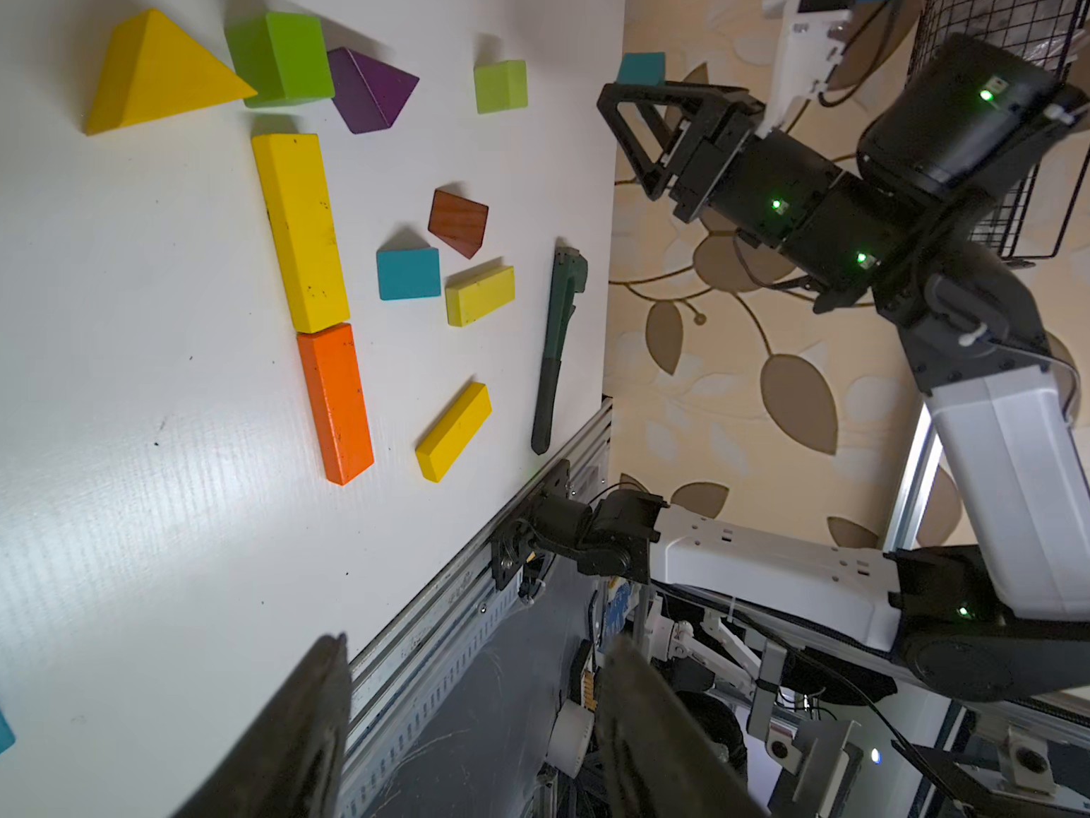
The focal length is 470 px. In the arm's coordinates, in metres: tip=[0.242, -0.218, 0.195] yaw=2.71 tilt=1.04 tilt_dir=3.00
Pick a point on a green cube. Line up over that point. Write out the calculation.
Green cube: at (277, 45)
Going straight down, the gripper lands at: (87, 474)
Gap right in the image ≈ 0.079 m
Gap up in the image ≈ 0.162 m
Image right, in the arm's axes = (cos(yaw), sin(yaw)) = (cos(2.71), sin(2.71)) = (-0.908, 0.418)
Image up, in the arm's axes = (-sin(yaw), cos(yaw)) = (-0.418, -0.908)
Move = gap right · image right + gap up · image up = 0.079 · (-0.908, 0.418) + 0.162 · (-0.418, -0.908) = (-0.139, -0.114) m
Target = tip + move = (0.242, -0.218) + (-0.139, -0.114) = (0.103, -0.332) m
Length of the move = √((-0.139)² + (-0.114)²) = 0.180 m
Lined up before moving (within 0.02 m)? 0.180 ≥ 0.02, so no
